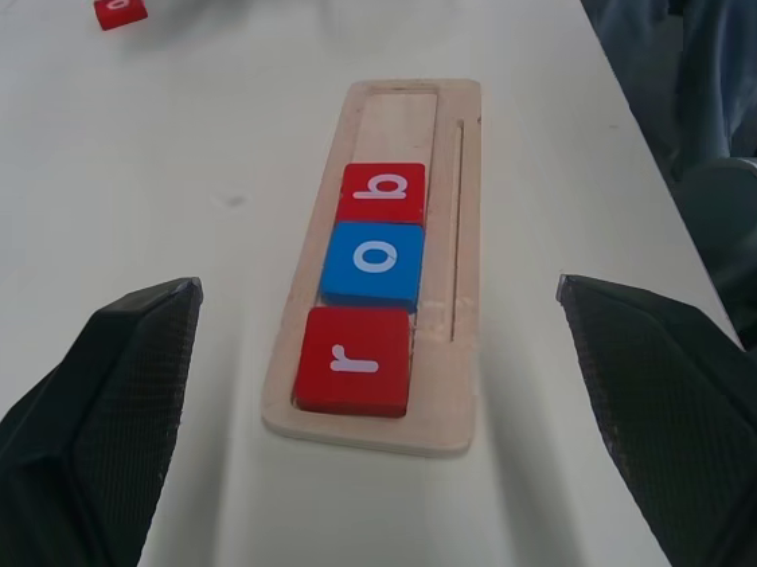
In reality, the long pale wooden tray is 5.7 cm wide.
The long pale wooden tray appears at a camera distance of 13.9 cm.
